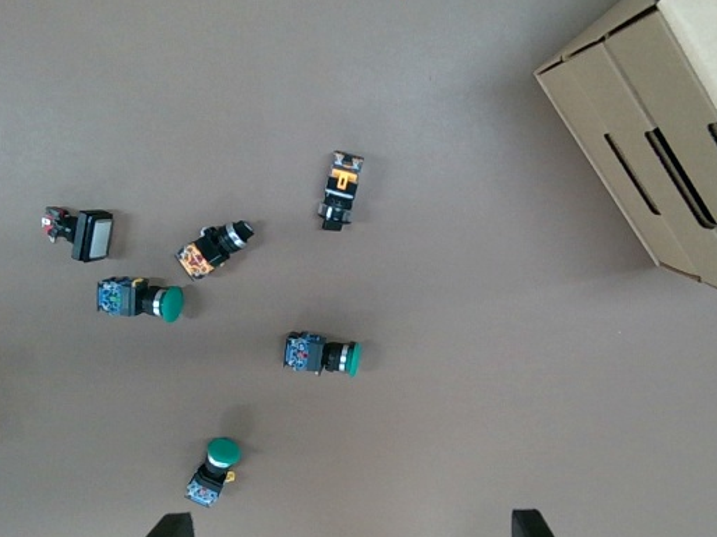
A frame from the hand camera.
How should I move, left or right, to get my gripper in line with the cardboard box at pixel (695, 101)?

Right.

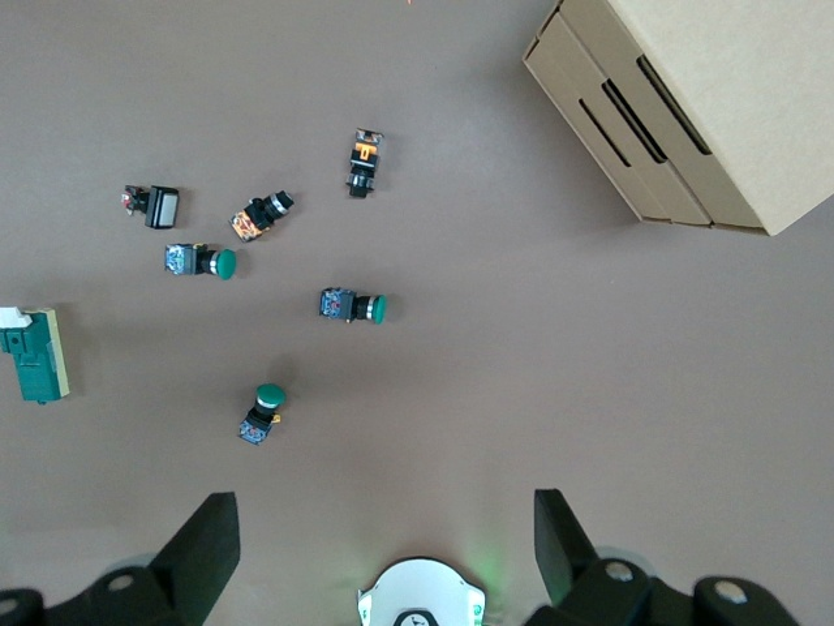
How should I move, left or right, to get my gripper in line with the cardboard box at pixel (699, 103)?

Right.

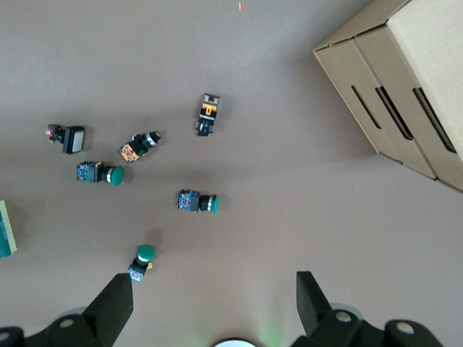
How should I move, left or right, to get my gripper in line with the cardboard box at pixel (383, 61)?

Right.

